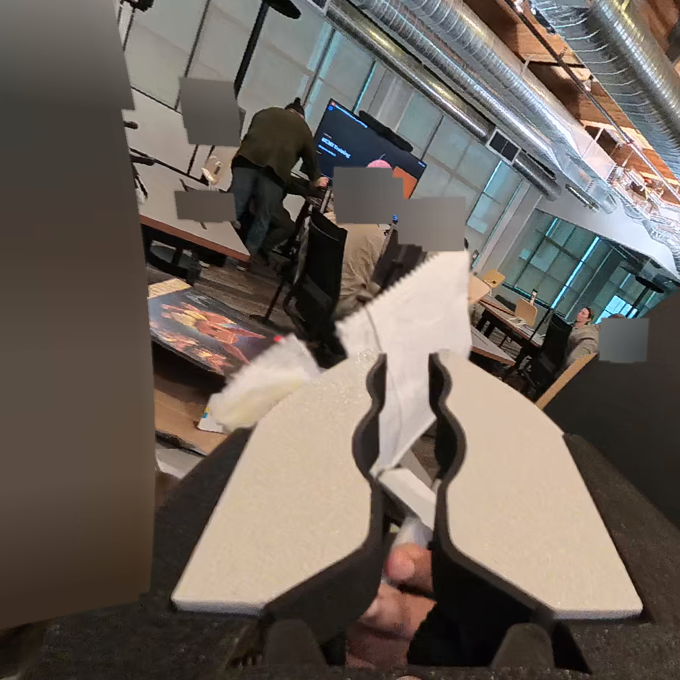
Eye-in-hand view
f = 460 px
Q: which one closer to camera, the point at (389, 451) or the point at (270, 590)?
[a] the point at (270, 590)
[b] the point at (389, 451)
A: [a]
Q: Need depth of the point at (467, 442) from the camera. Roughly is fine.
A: 3 inches
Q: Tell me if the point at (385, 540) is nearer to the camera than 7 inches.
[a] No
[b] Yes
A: [a]
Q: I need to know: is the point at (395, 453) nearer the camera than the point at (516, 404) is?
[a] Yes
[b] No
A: [b]
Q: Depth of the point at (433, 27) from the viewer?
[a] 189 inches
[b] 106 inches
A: [a]
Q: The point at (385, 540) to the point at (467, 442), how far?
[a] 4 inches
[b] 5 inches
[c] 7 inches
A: [c]
